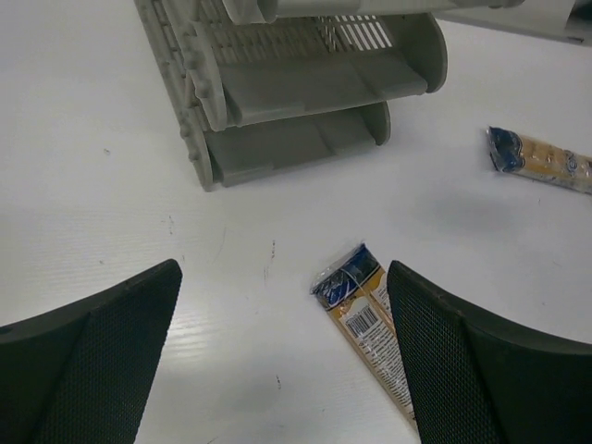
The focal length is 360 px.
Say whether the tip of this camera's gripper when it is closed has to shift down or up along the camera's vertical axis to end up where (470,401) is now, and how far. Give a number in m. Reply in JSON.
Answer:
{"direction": "down", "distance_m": 0.020}

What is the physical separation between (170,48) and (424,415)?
41.0 centimetres

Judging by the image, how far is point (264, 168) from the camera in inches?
15.95

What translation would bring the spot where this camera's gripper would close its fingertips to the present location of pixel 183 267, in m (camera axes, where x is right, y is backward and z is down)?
(-0.103, -0.202, 0.024)

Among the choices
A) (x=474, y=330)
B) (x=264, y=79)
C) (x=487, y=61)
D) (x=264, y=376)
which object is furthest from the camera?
(x=487, y=61)

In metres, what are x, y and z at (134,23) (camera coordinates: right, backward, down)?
(-0.196, -0.436, -0.245)

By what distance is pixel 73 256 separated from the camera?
32.4cm

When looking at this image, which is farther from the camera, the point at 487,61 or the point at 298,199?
the point at 487,61

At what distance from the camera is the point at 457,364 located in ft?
0.268

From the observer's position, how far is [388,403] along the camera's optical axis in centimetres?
36.7

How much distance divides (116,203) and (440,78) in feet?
1.141

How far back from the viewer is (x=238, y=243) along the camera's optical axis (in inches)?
14.85

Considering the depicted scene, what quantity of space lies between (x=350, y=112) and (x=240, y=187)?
187 mm

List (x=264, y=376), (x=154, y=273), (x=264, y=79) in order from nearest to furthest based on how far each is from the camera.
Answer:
(x=154, y=273) < (x=264, y=79) < (x=264, y=376)

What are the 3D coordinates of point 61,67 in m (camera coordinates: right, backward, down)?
(-0.252, -0.387, -0.171)

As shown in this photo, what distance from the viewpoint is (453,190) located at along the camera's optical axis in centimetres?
50.0

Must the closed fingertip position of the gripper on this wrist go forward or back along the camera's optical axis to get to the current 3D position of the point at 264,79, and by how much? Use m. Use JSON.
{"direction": "forward", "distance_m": 0.161}

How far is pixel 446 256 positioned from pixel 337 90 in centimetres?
25.4

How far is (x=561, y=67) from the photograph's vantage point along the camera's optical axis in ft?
2.320

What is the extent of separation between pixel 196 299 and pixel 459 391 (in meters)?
0.296

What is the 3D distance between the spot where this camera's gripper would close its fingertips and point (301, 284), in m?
0.238

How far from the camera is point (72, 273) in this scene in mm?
319

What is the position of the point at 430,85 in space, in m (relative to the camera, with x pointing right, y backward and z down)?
(0.140, -0.376, -0.146)

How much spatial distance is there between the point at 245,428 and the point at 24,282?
0.229 meters

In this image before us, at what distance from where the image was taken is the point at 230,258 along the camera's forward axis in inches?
14.55

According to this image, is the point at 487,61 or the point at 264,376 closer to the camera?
the point at 264,376

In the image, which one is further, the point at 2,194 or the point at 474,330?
the point at 2,194
